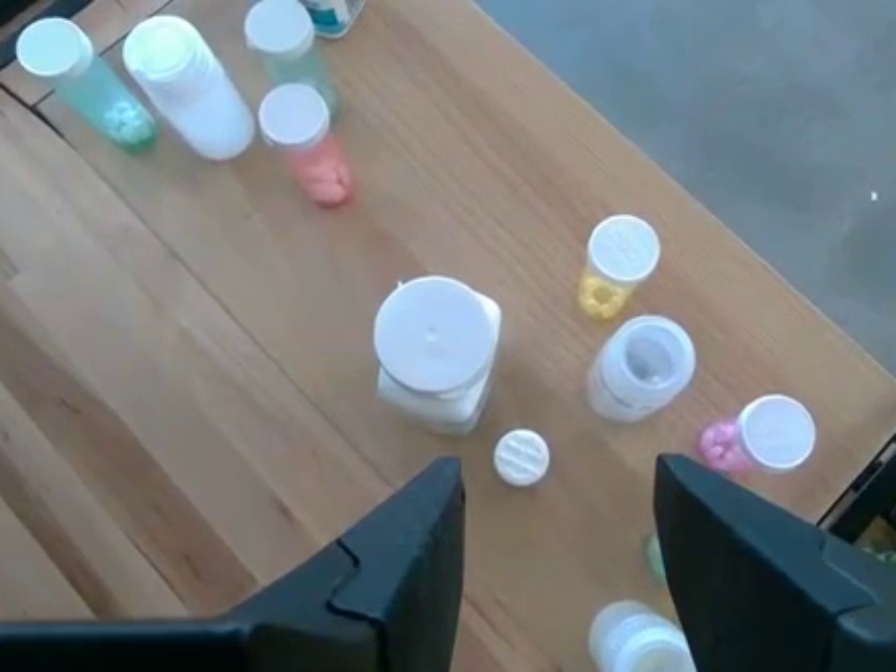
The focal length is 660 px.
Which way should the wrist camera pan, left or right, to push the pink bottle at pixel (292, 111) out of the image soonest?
right
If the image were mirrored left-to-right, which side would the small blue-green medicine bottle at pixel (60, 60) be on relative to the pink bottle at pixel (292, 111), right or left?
right
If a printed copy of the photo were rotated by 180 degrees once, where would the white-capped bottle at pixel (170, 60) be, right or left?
right
